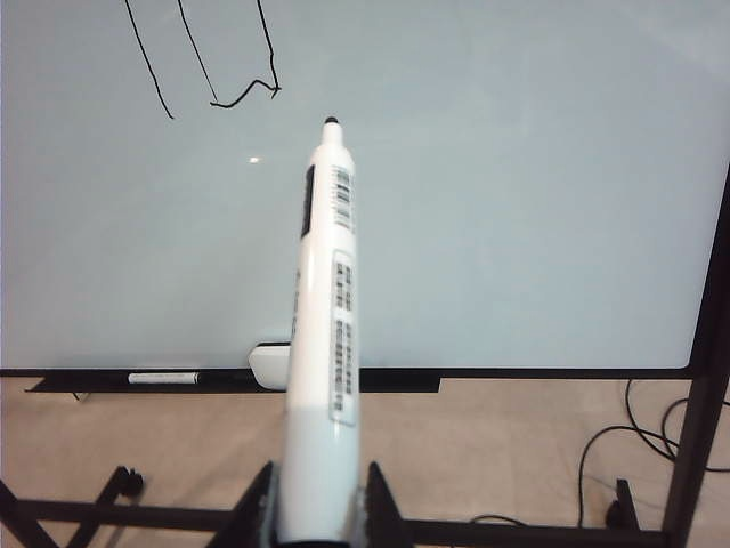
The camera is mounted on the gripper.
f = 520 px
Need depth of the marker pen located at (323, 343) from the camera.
Its depth is about 4.2in.

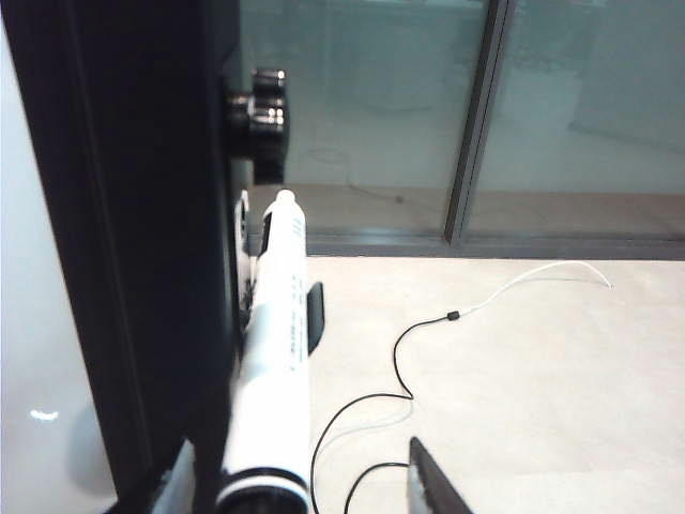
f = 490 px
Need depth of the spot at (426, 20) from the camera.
Its depth is about 59.3in.

